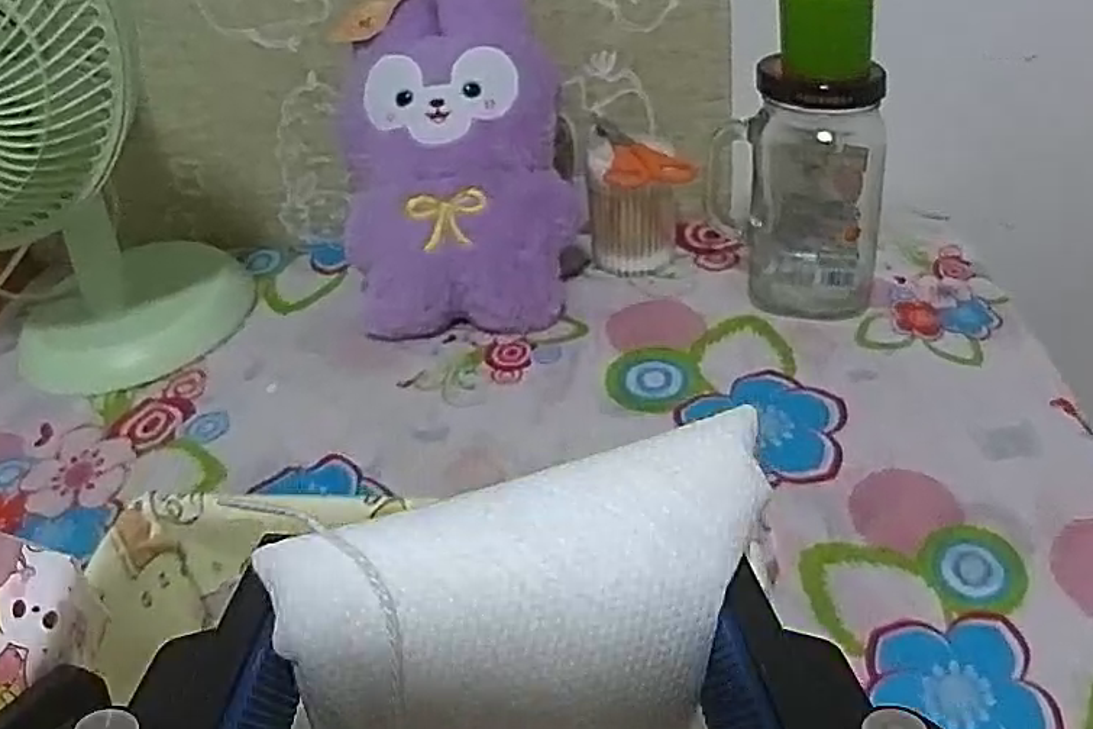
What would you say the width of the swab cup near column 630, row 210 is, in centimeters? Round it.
6
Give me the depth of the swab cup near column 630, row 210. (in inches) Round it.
21
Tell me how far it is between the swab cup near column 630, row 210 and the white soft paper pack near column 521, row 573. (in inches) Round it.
18
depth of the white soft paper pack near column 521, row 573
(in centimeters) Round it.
10
